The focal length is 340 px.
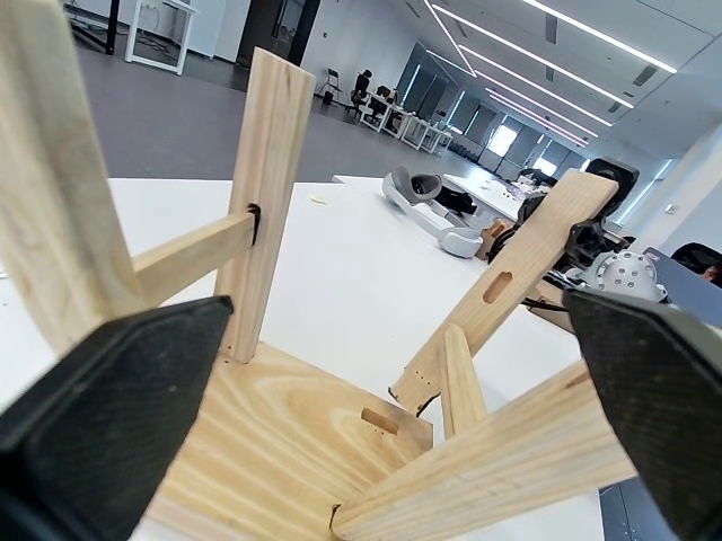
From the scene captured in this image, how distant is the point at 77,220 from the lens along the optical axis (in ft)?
0.291

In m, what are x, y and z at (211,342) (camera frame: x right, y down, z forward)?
(-0.042, 0.013, 0.084)

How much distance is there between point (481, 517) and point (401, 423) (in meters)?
0.150

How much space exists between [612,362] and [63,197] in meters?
0.137

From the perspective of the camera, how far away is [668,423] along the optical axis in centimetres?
6.1

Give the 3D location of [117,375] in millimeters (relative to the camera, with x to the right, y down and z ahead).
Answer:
(-44, 15, 57)

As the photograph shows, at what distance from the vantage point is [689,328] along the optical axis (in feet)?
0.201

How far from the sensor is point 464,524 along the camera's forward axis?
0.158m

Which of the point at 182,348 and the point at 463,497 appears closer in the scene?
the point at 182,348

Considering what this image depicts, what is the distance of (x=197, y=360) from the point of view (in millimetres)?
79

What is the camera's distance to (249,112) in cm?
18.3

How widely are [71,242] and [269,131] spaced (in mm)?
123

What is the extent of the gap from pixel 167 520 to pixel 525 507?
0.588ft

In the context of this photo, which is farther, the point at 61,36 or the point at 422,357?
the point at 422,357

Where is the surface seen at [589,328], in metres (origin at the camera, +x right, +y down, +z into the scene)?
(0.052, 0.010, 0.086)

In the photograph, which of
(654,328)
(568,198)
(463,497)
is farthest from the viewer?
(568,198)

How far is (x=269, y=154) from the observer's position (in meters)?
0.193

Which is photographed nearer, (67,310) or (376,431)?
(67,310)

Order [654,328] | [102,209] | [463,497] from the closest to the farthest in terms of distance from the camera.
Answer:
1. [654,328]
2. [102,209]
3. [463,497]

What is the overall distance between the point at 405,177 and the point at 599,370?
33.12 inches

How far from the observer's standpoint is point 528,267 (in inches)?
10.46

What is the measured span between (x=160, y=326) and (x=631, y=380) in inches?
3.75

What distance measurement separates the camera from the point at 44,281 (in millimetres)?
96
